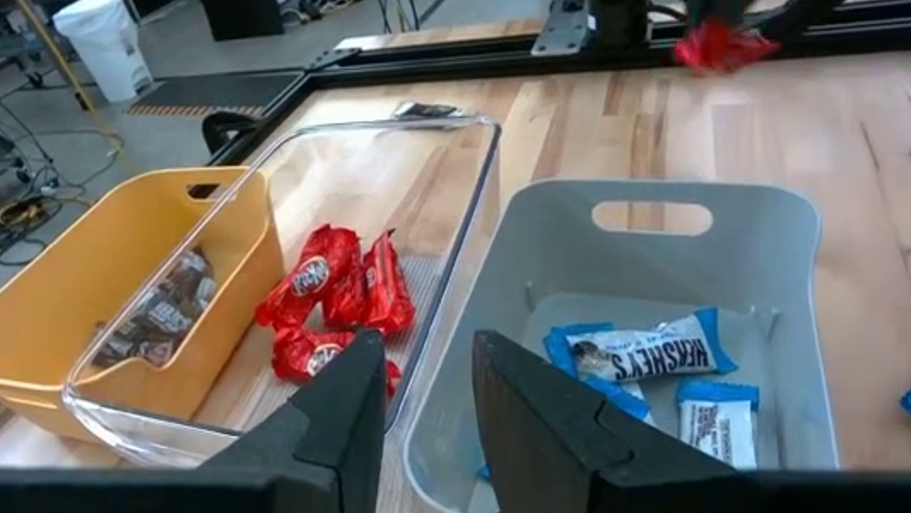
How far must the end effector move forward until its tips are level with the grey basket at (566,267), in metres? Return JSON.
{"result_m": 0.210}

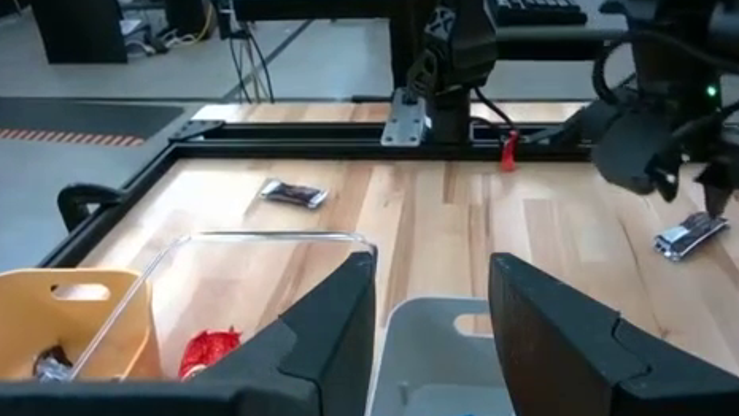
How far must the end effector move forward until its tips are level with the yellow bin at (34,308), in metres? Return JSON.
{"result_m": 0.238}

